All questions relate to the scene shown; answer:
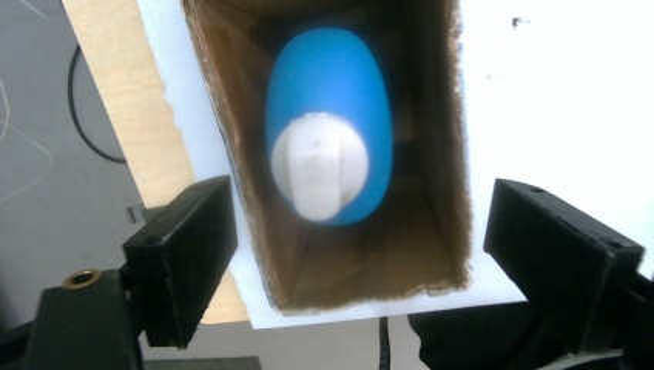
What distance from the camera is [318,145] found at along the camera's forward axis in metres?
0.100

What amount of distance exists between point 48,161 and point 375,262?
53.31 inches

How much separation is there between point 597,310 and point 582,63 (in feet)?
0.892

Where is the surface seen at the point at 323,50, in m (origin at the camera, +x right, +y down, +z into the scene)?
(-0.002, -0.051, 0.127)

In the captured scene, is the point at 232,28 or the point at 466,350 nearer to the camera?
the point at 232,28

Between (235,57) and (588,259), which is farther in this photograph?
(235,57)

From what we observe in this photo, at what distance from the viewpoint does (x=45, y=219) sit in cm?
120.0

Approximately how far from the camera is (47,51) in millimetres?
1011

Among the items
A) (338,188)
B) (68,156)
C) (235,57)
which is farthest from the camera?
(68,156)

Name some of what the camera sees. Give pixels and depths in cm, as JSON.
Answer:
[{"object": "blue bottle", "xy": [332, 130], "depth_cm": 10.3}]

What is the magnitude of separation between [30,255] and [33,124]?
1.708 ft

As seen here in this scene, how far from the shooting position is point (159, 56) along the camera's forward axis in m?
0.307

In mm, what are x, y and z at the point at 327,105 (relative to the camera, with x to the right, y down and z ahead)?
(0, -28, 118)

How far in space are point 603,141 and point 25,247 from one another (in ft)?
5.577

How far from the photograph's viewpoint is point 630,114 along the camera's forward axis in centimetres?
26.8

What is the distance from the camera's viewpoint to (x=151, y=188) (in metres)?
0.362

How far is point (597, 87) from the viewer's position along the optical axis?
26.5 cm

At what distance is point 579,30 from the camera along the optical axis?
0.255 m
